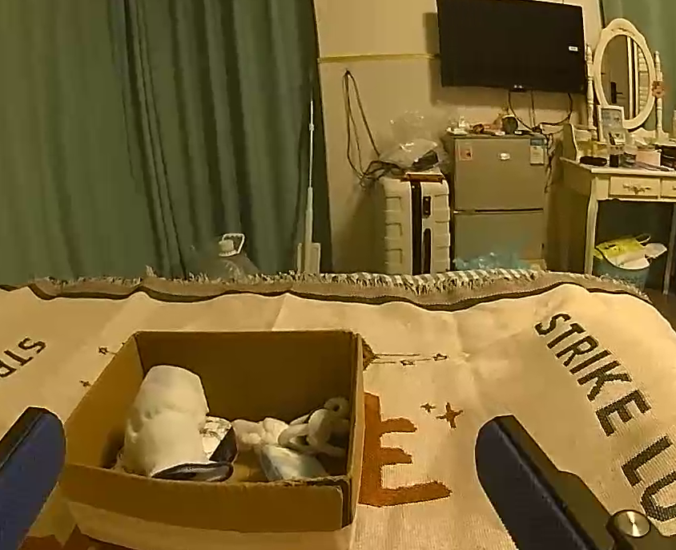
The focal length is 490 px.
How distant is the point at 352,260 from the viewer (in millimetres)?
2387

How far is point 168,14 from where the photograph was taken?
2.068m

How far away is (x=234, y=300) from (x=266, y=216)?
1708 mm

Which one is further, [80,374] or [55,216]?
[55,216]

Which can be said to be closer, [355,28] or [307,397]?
[307,397]

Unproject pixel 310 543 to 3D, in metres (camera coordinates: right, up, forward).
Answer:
(-0.014, -0.182, 0.300)

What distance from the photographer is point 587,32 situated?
77.13 inches

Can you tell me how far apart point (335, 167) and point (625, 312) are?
5.906 ft

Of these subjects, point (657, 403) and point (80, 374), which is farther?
point (80, 374)

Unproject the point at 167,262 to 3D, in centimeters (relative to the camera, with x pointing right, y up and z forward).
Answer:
(-86.8, 6.3, 242.8)

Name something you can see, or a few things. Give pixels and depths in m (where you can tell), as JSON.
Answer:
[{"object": "wall television", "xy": [509, 42], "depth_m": 1.967}, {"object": "open cardboard box", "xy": [209, 507], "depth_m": 0.282}, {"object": "oval mirror", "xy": [625, 70]}]

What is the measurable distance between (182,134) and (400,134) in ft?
3.439

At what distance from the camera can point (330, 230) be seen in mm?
2360

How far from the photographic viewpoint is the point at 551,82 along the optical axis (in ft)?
6.624

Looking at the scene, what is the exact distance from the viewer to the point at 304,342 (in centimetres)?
44.7

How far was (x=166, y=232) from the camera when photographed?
7.810 ft

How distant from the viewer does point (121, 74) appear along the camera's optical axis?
6.723 ft

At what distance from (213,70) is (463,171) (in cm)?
125.1
